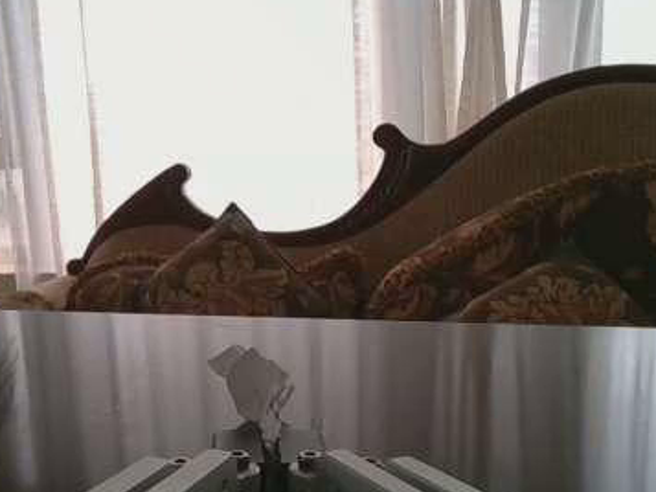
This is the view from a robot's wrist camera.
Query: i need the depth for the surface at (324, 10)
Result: 234.8 cm
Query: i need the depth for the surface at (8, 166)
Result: 262.9 cm
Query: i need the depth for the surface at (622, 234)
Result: 145.1 cm
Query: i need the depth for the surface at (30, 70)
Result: 252.8 cm
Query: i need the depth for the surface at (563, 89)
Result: 170.1 cm
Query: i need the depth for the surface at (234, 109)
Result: 243.5 cm
